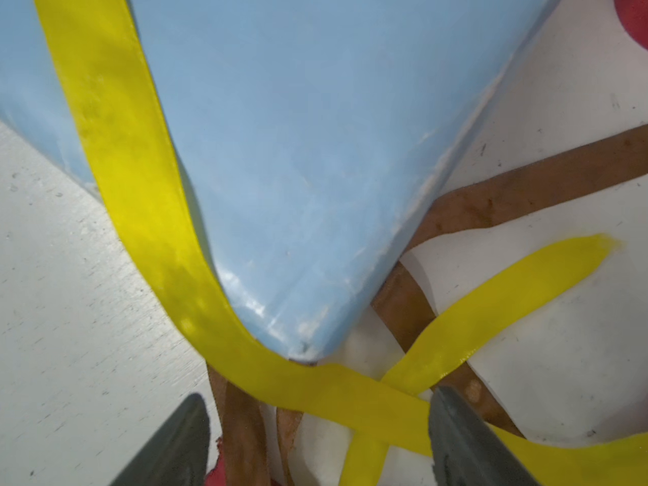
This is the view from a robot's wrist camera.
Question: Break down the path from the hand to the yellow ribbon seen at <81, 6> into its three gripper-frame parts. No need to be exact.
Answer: left 0.05 m / up 0.09 m / forward 0.04 m

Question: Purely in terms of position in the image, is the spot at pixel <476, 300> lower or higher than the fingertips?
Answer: higher

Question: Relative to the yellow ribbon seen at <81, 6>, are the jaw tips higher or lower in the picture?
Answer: lower

